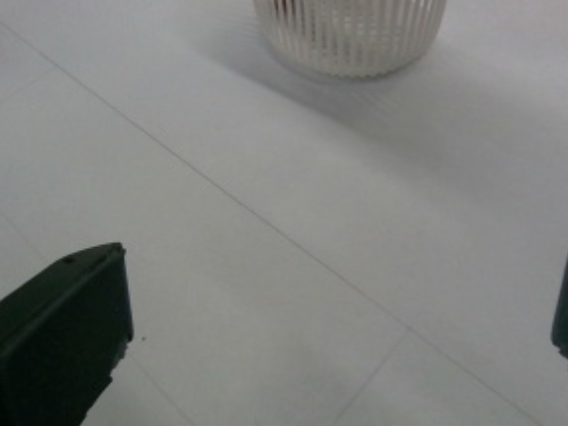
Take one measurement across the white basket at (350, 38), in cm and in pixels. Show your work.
Physical span ≈ 10.7 cm
Edges: (265, 39), (432, 39)
Span in the image = 432 - 265 = 167 px
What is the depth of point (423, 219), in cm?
21.8
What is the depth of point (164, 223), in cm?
23.2
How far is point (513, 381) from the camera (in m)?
0.177
